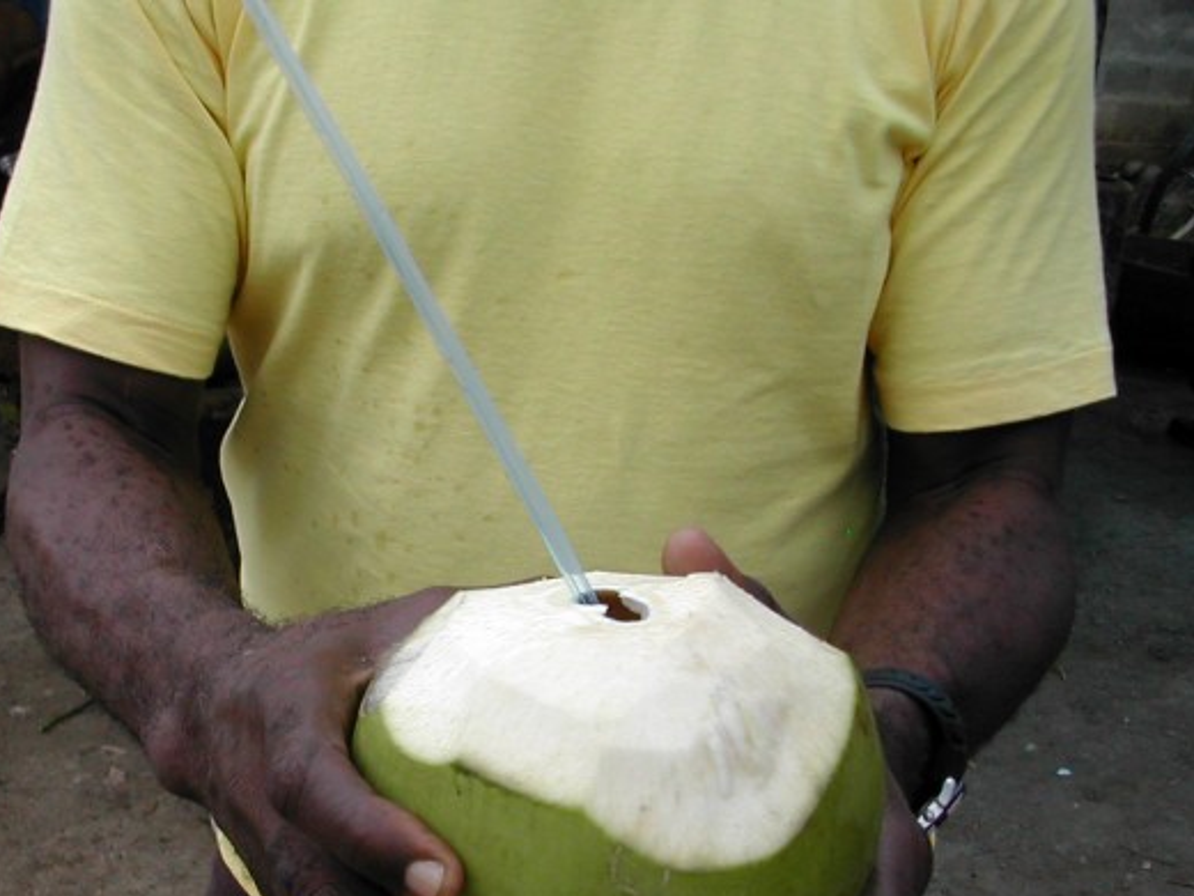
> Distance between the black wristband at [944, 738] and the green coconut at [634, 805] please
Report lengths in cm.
20.3
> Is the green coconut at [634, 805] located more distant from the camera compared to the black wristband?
Nope
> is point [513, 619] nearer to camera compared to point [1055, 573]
Yep
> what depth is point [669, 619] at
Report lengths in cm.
94.3
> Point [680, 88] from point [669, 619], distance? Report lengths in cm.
24.5
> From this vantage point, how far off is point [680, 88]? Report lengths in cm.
105.6
